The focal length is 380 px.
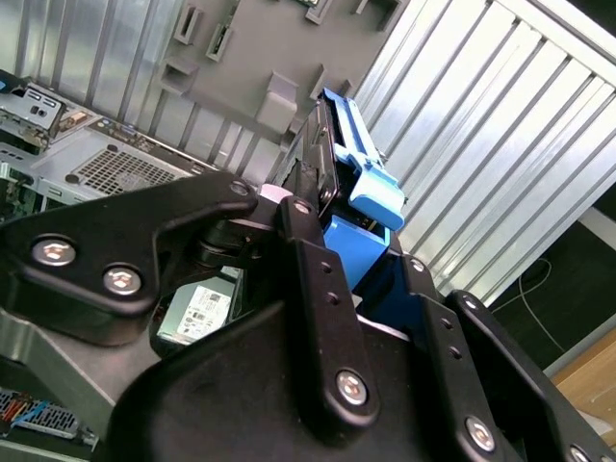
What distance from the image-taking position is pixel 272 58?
42.8 centimetres

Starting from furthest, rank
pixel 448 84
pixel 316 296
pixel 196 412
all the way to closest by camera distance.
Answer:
pixel 448 84 → pixel 316 296 → pixel 196 412

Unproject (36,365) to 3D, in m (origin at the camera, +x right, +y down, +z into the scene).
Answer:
(-0.047, 0.024, 0.066)

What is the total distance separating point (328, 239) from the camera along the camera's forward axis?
0.125m

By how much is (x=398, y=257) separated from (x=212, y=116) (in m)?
0.400

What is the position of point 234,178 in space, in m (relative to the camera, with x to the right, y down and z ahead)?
(-0.021, -0.015, 0.111)

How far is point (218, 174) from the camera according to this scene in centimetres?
10.9

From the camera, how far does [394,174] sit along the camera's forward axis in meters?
0.507

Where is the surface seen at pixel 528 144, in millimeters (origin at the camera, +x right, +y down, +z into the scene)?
(287, -108, 488)

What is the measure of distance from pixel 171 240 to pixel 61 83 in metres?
0.479

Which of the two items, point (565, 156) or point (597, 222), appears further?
point (597, 222)

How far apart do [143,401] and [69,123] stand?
447mm

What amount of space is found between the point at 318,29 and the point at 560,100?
0.308 metres

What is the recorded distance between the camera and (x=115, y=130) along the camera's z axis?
17.44 inches

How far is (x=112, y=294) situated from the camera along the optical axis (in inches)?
2.47

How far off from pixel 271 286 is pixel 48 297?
50 mm

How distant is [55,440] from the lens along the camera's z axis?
1.718 ft

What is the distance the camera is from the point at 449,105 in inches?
18.21

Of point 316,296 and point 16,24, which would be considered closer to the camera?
point 316,296

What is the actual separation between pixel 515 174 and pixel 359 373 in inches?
20.77

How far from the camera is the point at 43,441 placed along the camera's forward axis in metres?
0.522

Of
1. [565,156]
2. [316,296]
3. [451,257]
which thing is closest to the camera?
[316,296]

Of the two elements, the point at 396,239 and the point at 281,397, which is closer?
the point at 281,397
